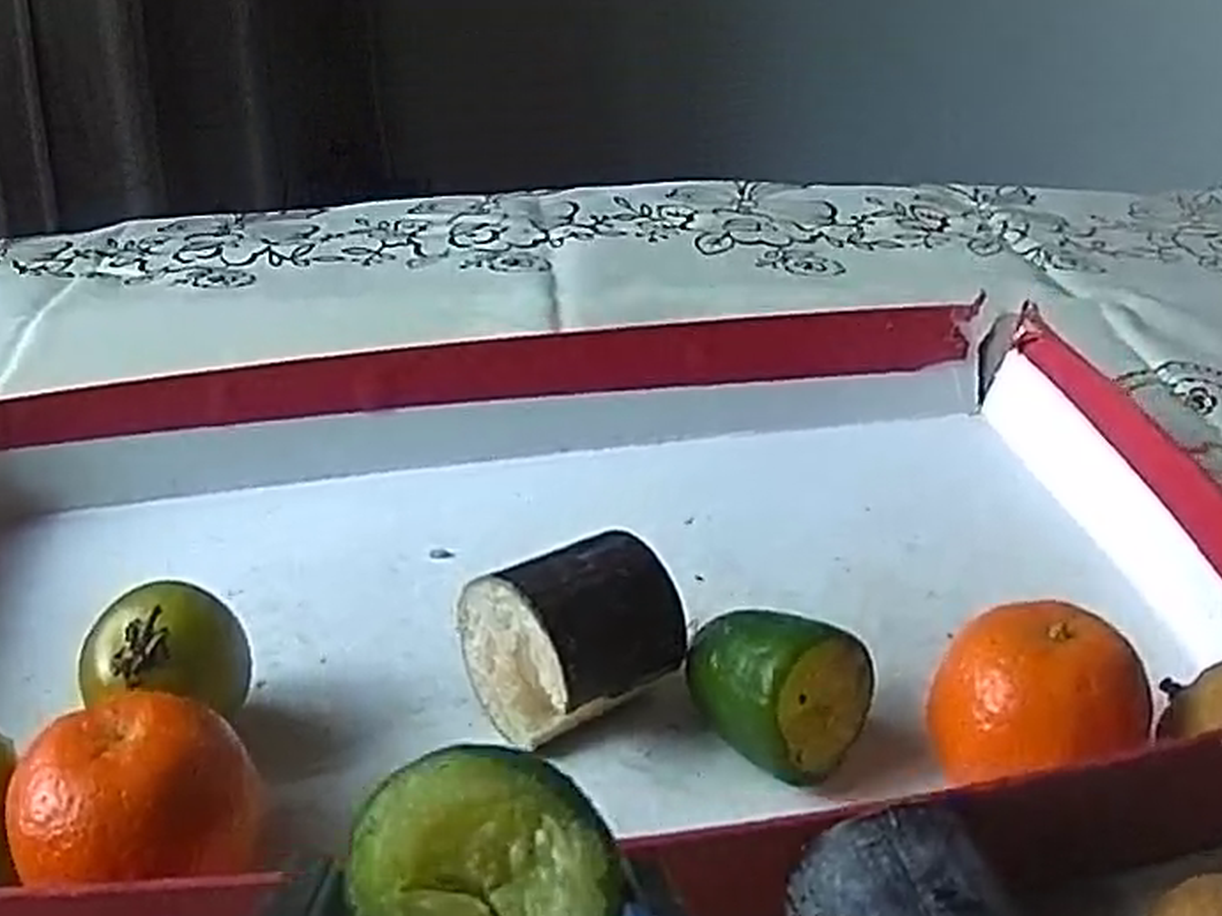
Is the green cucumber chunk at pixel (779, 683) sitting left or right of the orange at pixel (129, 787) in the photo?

right

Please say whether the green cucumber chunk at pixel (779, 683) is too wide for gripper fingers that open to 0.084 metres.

Nope.

